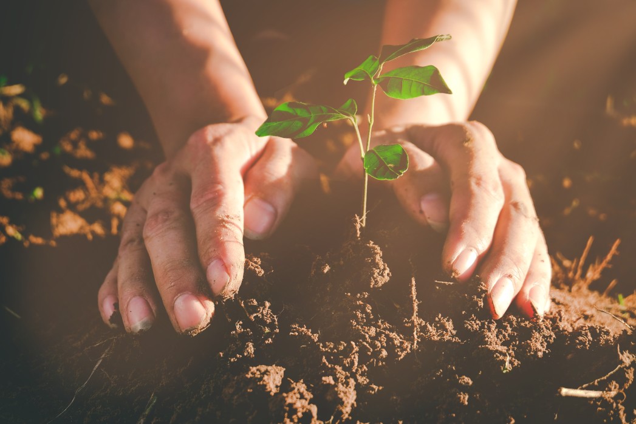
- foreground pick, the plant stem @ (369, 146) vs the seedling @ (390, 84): seedling
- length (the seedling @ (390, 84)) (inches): 3.8
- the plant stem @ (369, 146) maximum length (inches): 3.5
